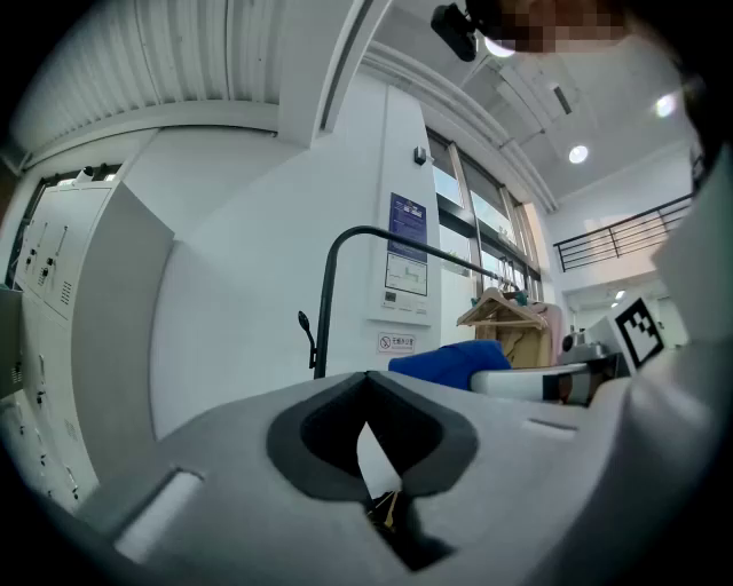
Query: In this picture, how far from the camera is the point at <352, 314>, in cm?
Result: 85.8 cm
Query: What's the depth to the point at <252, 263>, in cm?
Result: 70.8 cm
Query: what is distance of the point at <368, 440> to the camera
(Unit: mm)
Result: 729 mm
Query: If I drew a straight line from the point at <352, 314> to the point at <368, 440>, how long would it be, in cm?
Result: 67.6 cm
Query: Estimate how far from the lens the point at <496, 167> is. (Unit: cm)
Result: 267.0 cm
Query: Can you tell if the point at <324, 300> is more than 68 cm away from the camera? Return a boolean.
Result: false
